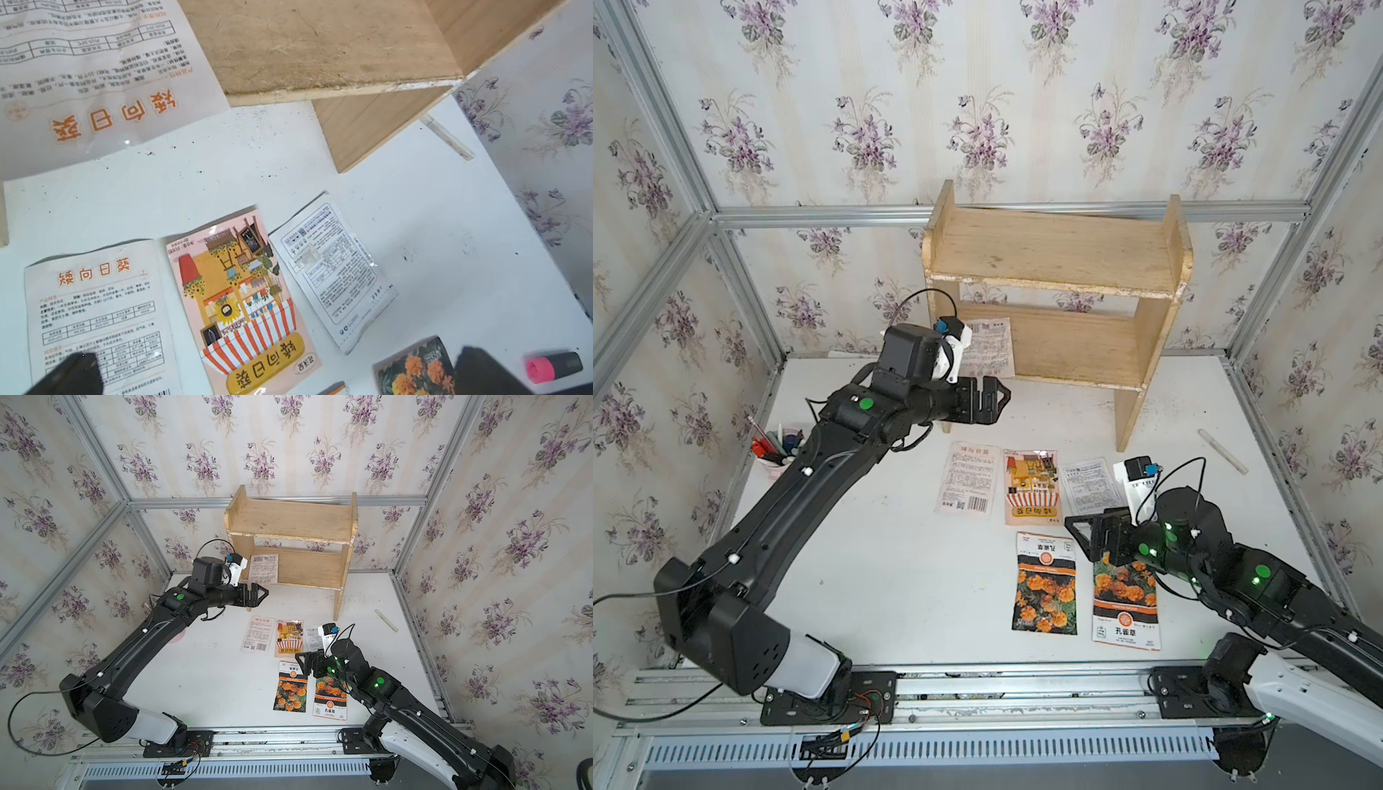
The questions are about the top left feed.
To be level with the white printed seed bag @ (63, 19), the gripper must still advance 5.6 in.
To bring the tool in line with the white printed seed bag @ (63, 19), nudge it left.
